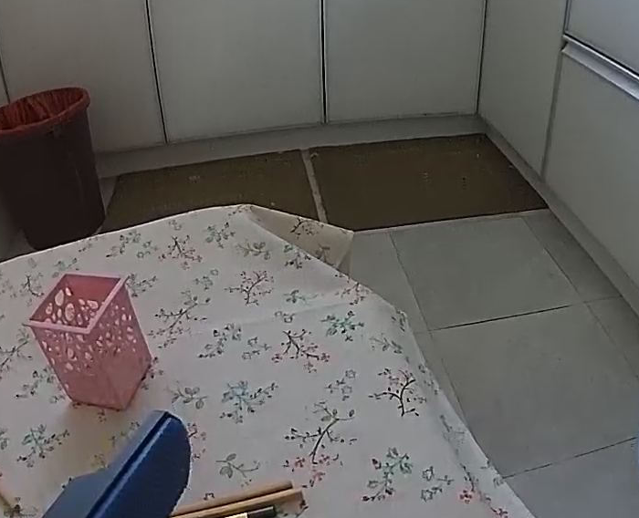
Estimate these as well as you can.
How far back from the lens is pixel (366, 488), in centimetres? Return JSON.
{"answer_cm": 40.7}
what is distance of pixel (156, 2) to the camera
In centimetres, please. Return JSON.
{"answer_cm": 115.6}
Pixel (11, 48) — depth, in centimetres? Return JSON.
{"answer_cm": 115.6}
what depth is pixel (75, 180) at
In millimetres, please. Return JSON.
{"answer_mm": 1135}
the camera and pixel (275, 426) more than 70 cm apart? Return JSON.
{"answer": false}
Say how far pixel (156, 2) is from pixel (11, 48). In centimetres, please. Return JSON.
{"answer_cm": 38.9}
